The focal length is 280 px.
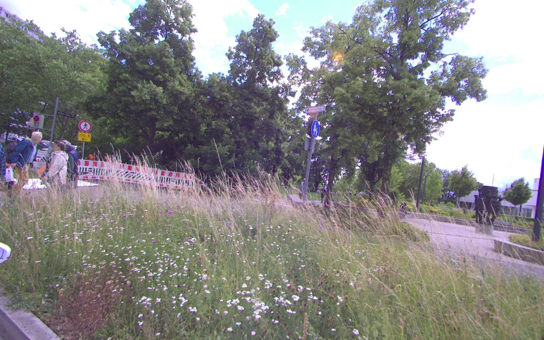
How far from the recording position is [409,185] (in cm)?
7004

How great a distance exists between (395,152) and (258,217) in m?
8.62

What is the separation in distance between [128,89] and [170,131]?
466cm

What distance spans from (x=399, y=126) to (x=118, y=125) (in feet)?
62.5

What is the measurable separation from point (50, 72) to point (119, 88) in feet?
75.3

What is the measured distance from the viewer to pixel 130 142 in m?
22.2

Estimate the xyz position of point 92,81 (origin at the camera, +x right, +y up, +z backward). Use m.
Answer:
(-11.89, 6.08, -18.38)

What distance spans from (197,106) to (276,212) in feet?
47.1

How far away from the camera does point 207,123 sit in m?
21.6

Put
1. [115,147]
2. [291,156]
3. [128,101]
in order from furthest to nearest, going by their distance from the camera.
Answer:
[291,156] → [115,147] → [128,101]

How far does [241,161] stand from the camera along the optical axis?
18789 mm

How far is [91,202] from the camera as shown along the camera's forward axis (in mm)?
4786

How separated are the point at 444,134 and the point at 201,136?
21.0 metres

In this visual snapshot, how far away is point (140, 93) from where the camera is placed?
14601 mm

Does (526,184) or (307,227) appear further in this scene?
(526,184)

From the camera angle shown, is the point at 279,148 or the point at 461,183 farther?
the point at 461,183

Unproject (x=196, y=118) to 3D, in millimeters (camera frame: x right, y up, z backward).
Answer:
(-4925, 3651, -17877)

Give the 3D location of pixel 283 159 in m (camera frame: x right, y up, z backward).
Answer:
(0.72, 1.22, -19.82)

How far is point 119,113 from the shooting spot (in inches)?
753

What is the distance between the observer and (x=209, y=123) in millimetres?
21805

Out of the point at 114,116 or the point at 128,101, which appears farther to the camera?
the point at 114,116

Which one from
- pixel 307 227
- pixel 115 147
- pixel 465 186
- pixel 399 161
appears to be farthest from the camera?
pixel 465 186

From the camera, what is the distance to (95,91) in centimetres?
1559
